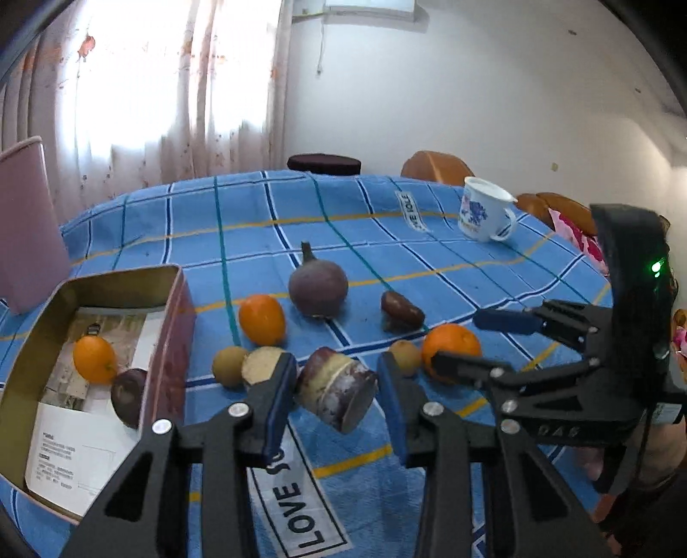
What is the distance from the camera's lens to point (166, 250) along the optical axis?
0.937ft

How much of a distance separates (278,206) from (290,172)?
7.6cm

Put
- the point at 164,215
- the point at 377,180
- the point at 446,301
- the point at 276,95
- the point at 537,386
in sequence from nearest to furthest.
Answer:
the point at 537,386 → the point at 446,301 → the point at 164,215 → the point at 377,180 → the point at 276,95

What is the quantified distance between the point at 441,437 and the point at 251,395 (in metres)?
0.066

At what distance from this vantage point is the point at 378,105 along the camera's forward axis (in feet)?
6.395

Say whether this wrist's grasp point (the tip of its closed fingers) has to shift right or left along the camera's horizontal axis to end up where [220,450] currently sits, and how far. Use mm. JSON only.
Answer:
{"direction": "left", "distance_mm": 31}

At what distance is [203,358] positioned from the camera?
174 mm

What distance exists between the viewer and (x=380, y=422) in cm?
14.9

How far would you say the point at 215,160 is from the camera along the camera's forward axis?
1374mm

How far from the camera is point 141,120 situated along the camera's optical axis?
72.5 centimetres

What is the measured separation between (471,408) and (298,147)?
2606 millimetres

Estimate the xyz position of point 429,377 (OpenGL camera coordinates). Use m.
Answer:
(0.069, -0.062, -0.178)

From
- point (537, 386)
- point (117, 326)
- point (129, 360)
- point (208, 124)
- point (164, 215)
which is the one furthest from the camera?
point (208, 124)

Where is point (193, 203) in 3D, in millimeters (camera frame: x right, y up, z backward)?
(-209, 132, -327)

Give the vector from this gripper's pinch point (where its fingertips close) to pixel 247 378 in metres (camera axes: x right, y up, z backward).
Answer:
(-0.048, -0.012, -0.004)

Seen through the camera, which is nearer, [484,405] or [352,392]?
[352,392]

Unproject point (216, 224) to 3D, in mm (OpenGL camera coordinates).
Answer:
(-167, 97, -333)

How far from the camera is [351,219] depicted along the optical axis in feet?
1.295

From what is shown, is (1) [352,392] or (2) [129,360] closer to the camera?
(1) [352,392]

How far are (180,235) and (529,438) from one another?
0.391 meters

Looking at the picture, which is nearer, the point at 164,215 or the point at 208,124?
the point at 164,215

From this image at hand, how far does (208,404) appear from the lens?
0.473ft

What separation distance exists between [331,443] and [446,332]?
106 mm

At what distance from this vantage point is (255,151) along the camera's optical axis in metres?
1.790

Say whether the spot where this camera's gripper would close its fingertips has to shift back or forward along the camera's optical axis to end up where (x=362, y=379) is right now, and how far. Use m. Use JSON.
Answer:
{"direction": "back", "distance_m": 0.025}

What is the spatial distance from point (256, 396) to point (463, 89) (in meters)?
2.792

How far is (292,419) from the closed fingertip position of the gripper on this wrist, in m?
0.052
